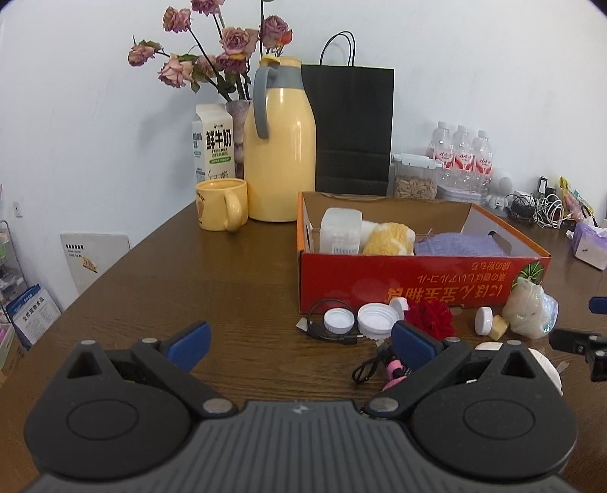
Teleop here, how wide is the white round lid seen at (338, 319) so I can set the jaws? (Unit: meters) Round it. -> 0.03 m
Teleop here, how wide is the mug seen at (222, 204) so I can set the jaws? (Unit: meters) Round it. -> 0.09 m
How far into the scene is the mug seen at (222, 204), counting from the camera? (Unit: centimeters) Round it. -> 46 cm
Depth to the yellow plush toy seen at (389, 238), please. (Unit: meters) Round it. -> 0.33 m
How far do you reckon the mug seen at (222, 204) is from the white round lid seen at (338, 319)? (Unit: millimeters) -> 293 mm
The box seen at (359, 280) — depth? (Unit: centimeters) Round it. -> 26 cm
